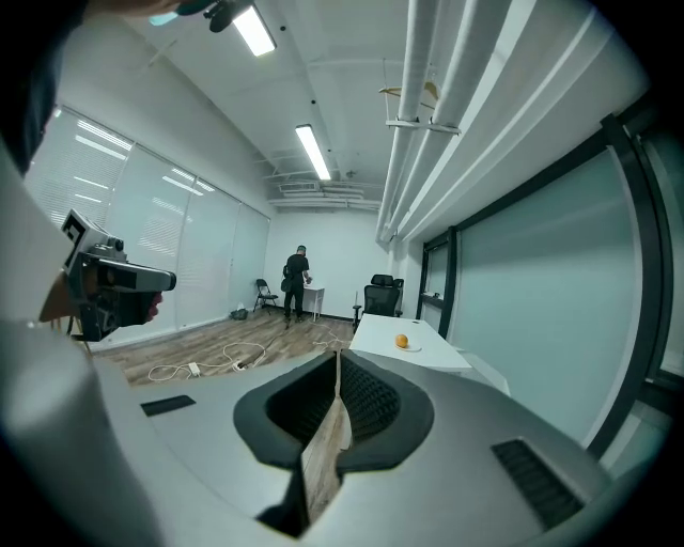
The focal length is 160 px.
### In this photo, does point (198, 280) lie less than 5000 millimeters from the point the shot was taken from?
Yes

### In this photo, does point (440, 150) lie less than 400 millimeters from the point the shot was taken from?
No

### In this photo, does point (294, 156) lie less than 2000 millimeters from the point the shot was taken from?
No

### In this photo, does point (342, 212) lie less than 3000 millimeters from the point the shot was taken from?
No

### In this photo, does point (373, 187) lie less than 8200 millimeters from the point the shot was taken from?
Yes

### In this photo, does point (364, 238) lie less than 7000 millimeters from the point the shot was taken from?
Yes

